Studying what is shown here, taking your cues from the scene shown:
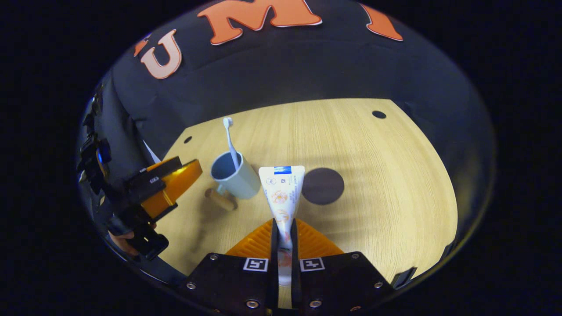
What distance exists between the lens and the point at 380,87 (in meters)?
0.38

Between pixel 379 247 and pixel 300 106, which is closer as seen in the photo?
pixel 379 247

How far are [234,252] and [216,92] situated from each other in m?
0.63

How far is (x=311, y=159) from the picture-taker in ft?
1.01

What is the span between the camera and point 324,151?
318mm

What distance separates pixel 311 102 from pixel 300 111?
92mm

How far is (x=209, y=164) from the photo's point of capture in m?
0.38

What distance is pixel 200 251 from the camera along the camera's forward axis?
20.5 centimetres

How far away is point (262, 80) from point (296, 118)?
226 millimetres

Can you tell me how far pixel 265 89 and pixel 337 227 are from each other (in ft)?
1.83

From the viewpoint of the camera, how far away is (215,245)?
213 mm

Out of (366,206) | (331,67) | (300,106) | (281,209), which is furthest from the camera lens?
(300,106)

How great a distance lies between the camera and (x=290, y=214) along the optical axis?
118 millimetres

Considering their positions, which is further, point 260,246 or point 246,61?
point 246,61

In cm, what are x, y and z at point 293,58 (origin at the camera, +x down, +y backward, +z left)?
(-39.9, -35.5, -4.2)

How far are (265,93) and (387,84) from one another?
510 millimetres

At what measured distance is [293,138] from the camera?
0.37 m

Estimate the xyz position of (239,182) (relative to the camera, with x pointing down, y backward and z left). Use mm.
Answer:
(41, -233, 74)

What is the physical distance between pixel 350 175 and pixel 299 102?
407 mm

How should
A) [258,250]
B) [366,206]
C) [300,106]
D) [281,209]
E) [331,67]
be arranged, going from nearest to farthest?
[258,250], [281,209], [366,206], [331,67], [300,106]

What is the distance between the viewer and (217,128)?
53.1cm

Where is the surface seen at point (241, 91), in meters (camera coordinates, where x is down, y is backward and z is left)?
(-0.329, -0.501, 0.168)

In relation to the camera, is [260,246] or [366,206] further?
[366,206]
